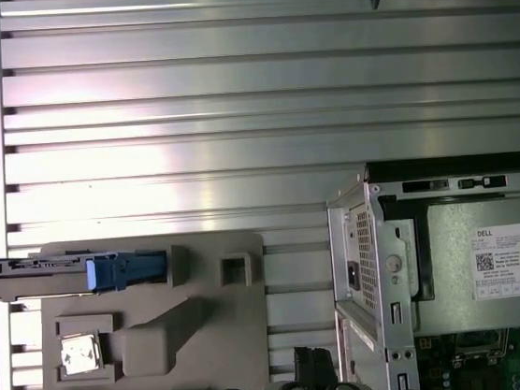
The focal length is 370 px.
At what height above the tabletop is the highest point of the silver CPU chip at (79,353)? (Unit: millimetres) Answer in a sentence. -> Measured up from the tabletop, the highest point of the silver CPU chip at (79,353) is at 19 mm.
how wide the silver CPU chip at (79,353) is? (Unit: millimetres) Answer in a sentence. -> The true width of the silver CPU chip at (79,353) is 36 mm.
